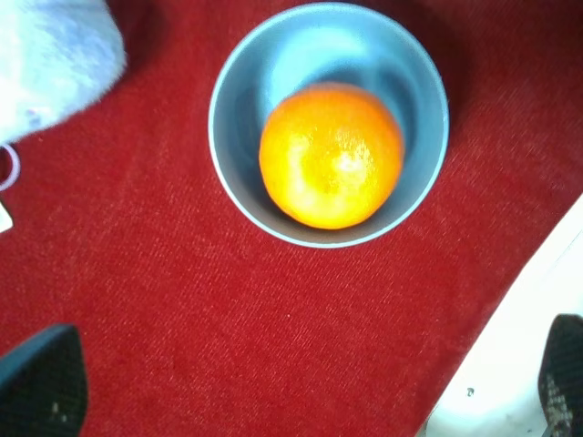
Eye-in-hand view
Prompt: Length of the straight line joining the point at (295,346) and the point at (205,44) in cm? Number only.
Response: 19

Prompt: what depth is the point at (145,405) at
I need it in cm. Number only.
Response: 37

Prompt: From the point at (263,416), how far is the point at (33,62) in cm? Number only.
Response: 26

Prompt: Estimate depth: the point at (295,346). I need it in cm. Number only.
Response: 36

Prompt: quick check: the point at (35,366) or the point at (33,62) closer to cam?
Response: point at (35,366)

Prompt: Say the depth of the point at (3,338). I need it in cm. Number only.
Response: 36

